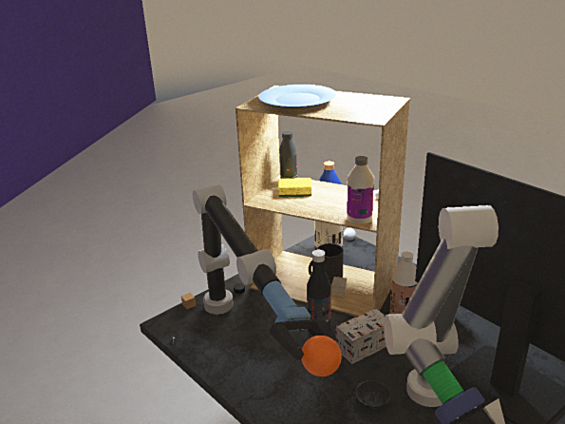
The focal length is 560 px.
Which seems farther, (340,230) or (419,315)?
(340,230)

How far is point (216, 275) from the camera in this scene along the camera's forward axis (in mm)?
1477

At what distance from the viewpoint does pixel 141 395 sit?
2.372 meters

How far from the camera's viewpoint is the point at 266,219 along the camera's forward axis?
5.367 feet

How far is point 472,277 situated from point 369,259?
20.90 inches

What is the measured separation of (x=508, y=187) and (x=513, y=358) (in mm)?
369

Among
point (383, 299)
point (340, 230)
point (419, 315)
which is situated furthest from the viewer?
point (340, 230)

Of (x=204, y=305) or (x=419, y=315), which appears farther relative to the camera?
(x=204, y=305)

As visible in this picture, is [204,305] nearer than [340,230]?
Yes

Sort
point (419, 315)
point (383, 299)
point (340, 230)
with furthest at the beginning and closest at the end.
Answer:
point (340, 230)
point (383, 299)
point (419, 315)

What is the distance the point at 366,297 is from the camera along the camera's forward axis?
5.115 ft

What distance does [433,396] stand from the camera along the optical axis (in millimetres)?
1194

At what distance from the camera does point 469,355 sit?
1350 mm

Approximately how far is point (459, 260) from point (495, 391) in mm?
460

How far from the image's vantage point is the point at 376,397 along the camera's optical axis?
1.234 meters

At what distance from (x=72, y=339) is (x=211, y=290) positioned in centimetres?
151.6

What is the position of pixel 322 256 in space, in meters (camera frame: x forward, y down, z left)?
(1.336, 0.106, -0.095)

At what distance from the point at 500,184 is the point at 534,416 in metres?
0.492

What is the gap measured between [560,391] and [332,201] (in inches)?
27.08

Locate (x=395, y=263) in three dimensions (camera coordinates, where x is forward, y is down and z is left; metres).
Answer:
(1.592, 0.147, -0.321)

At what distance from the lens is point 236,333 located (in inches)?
57.00

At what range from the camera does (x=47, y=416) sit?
228.1 centimetres

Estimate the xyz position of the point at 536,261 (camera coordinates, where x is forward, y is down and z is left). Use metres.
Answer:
(1.092, 0.097, -0.494)
